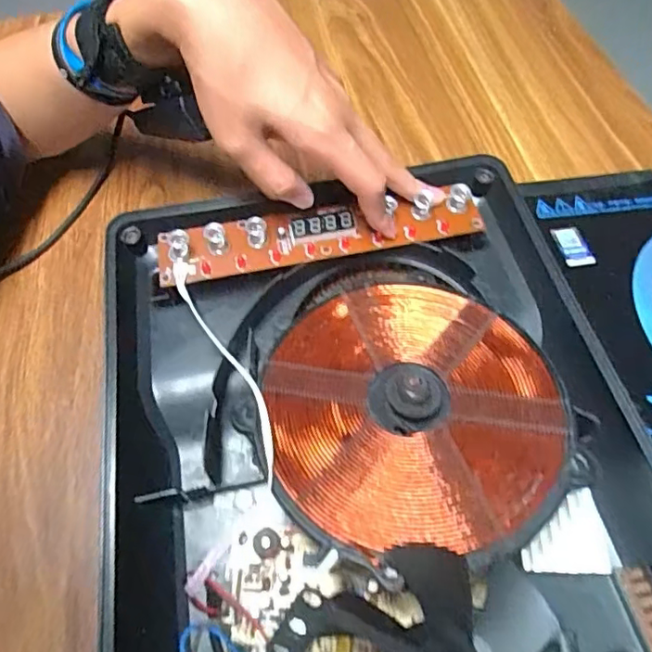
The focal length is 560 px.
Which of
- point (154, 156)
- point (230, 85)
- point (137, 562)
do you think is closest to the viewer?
point (230, 85)

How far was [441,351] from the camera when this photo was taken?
12.41 inches

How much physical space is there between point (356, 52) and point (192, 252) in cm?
30.8

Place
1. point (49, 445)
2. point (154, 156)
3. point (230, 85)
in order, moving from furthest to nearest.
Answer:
point (154, 156), point (49, 445), point (230, 85)

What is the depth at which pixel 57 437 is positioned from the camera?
1.147 ft

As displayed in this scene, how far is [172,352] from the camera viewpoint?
0.352m

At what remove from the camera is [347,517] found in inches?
10.50

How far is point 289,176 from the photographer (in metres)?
0.318

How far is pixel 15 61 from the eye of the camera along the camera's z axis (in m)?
0.350

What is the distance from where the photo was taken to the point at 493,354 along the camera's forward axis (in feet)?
1.030

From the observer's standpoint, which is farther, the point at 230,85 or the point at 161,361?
the point at 161,361

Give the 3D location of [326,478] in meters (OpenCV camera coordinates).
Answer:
(0.000, 0.069, 0.277)

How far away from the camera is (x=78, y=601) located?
1.027ft

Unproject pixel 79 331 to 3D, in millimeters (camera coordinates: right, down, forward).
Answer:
(-168, 1, 384)

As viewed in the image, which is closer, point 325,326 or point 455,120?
point 325,326

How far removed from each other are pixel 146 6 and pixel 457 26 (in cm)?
38.4

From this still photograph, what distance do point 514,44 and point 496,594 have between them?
509 mm

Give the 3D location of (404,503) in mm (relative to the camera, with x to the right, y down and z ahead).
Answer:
(36, 77, 268)

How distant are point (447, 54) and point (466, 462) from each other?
0.414m

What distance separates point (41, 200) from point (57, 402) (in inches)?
6.26

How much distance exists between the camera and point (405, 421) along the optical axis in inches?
11.40

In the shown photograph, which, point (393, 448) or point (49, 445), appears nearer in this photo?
point (393, 448)

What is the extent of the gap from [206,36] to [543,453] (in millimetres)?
265
